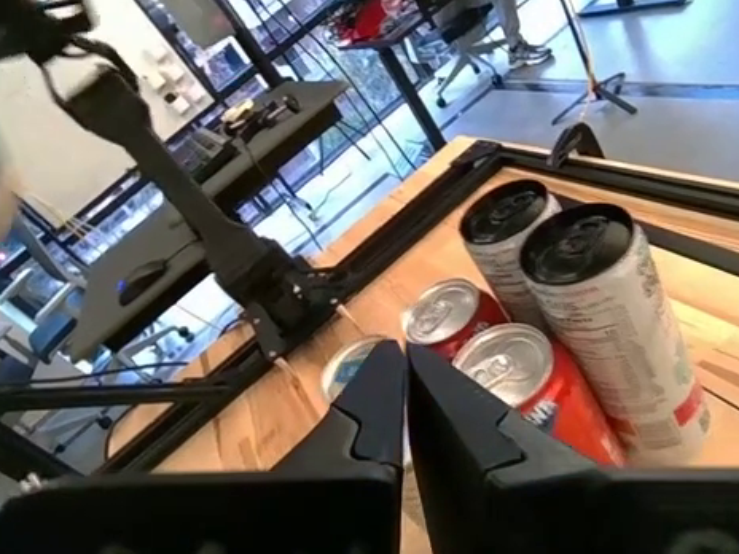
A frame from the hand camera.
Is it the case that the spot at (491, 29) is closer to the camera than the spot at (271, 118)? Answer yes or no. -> No.
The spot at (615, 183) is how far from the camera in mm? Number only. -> 569
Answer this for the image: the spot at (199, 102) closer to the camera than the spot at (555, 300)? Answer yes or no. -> No.
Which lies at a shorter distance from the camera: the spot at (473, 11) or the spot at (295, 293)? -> spot at (295, 293)
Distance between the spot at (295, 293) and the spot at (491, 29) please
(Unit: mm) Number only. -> 3206
